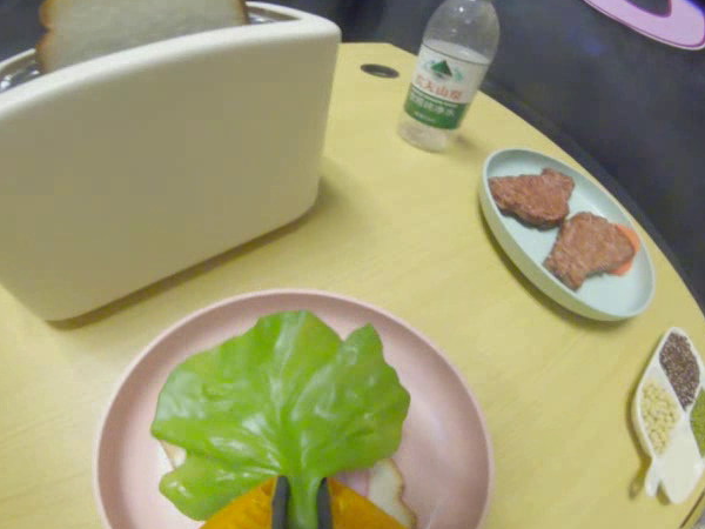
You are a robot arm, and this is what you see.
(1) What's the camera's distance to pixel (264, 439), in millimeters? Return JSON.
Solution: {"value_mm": 127}
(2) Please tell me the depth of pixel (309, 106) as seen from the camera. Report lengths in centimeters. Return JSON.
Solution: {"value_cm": 18}
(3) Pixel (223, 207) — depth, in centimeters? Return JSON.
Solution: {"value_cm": 20}
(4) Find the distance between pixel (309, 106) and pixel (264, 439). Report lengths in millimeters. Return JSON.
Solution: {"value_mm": 173}
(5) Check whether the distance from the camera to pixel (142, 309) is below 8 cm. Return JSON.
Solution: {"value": false}
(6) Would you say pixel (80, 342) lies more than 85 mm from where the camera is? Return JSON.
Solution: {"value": true}
